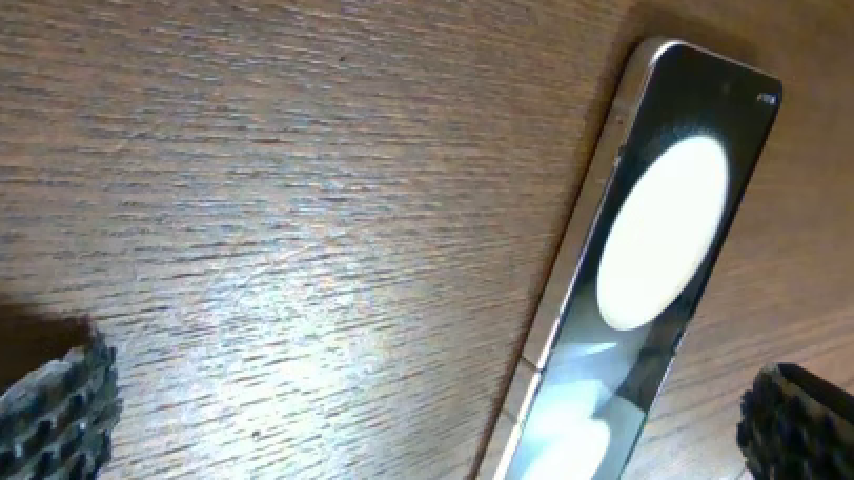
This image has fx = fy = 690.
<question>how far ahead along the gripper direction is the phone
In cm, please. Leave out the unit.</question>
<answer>8.0</answer>
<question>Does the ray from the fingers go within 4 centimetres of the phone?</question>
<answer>no</answer>
